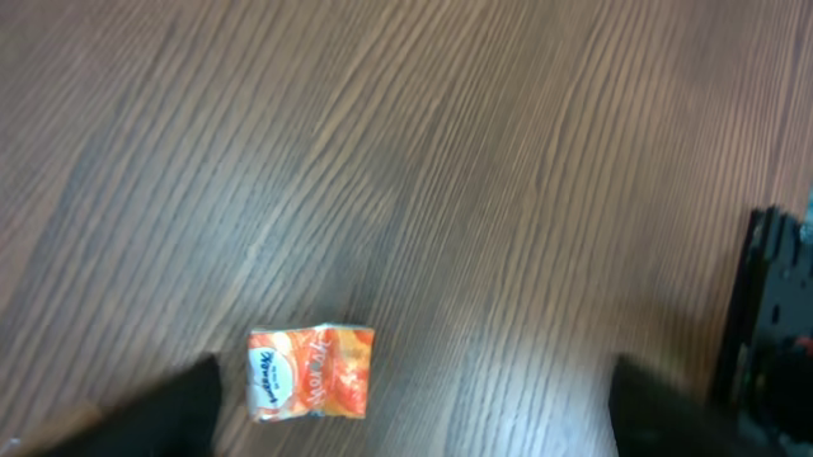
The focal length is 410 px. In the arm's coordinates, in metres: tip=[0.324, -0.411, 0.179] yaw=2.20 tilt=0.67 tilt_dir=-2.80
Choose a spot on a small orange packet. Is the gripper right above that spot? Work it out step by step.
Small orange packet: at (309, 362)
Where the gripper would land: (347, 331)
Offset right in the image ≈ -0.022 m
Offset up in the image ≈ -0.017 m
Image right, in the arm's axes = (cos(yaw), sin(yaw)) = (cos(2.20), sin(2.20)) = (-0.589, 0.808)
Image up, in the arm's axes = (-sin(yaw), cos(yaw)) = (-0.808, -0.589)
Move = offset right * image right + offset up * image up = -0.022 * (-0.589, 0.808) + (-0.017) * (-0.808, -0.589) = (0.027, -0.008) m
New position = tip + move = (0.324, -0.411) + (0.027, -0.008) = (0.351, -0.419) m
Length of the move = sqrt(0.027^2 + (-0.008)^2) = 0.028 m
Lined up (within 0.02 m)? 0.028 >= 0.02, so no
